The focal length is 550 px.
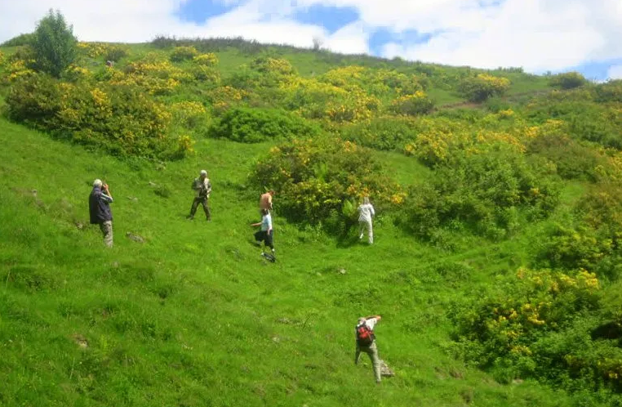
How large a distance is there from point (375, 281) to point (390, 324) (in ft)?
7.05

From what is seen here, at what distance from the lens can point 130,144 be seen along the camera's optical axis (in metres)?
25.5

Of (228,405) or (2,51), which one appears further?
(2,51)

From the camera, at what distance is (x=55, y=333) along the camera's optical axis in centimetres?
1013

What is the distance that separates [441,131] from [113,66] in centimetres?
2784

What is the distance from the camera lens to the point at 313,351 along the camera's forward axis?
44.2 feet

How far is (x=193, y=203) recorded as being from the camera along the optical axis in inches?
848

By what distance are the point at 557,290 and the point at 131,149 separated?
742 inches

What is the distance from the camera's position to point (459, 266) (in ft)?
65.1

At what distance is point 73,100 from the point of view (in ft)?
86.7

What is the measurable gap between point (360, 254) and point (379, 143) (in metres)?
10.8

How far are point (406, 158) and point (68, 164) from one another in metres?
16.5

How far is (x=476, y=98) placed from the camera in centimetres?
4849

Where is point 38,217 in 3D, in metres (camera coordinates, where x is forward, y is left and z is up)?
(14.36, 7.17, -0.38)

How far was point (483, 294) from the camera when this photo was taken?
59.5ft

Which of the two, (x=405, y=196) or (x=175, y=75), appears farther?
(x=175, y=75)

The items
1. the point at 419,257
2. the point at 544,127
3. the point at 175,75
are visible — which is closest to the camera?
the point at 419,257

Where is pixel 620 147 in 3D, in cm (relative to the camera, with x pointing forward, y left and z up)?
(3022, -1713, 309)

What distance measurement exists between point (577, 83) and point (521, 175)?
109 ft

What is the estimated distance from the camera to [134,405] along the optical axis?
9249 mm

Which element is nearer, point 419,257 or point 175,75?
point 419,257

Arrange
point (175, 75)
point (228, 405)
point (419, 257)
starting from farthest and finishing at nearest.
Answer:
point (175, 75) → point (419, 257) → point (228, 405)

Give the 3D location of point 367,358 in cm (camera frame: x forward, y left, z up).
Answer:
(1458, -151, -413)
